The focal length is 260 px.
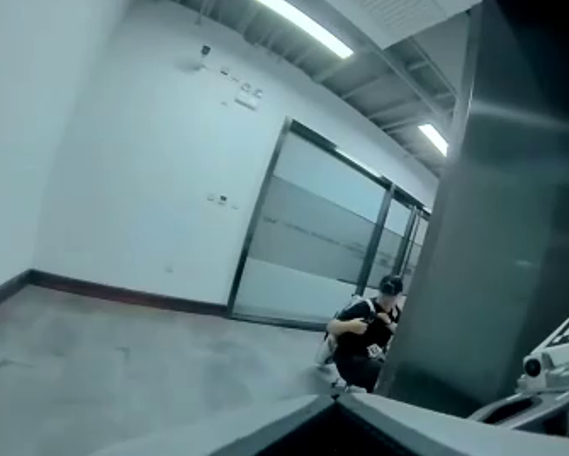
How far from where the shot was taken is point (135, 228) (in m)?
2.54

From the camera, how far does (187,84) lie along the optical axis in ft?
8.66

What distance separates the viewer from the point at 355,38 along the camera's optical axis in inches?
91.16

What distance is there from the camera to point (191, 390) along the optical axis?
146.3 cm

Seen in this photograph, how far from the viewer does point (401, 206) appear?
417.7 cm

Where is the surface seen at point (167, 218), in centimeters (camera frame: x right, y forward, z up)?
(-122.1, 267.3, 11.8)

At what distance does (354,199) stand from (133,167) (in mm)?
2824

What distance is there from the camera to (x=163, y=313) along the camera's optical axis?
2.57m

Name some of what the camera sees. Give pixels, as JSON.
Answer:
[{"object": "glass doors", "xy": [316, 228]}, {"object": "dark pillar", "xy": [508, 182]}]

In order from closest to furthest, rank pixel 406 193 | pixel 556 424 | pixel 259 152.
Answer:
1. pixel 556 424
2. pixel 259 152
3. pixel 406 193

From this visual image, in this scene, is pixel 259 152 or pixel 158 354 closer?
pixel 158 354

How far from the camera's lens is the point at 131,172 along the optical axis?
8.181 feet

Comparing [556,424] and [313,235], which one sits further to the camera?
[313,235]

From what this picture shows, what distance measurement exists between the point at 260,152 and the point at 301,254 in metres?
1.39

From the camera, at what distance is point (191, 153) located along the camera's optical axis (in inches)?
107.45

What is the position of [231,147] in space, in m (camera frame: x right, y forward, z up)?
(-0.592, 2.902, 0.899)

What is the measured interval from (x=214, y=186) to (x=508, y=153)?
8.844ft

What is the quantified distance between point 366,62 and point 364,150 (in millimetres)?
1316
